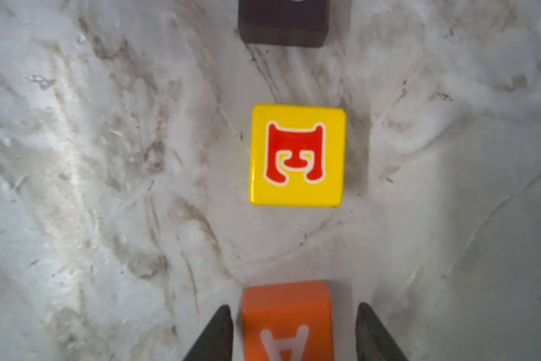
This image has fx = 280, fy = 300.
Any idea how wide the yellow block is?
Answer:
Roughly 0.028 metres
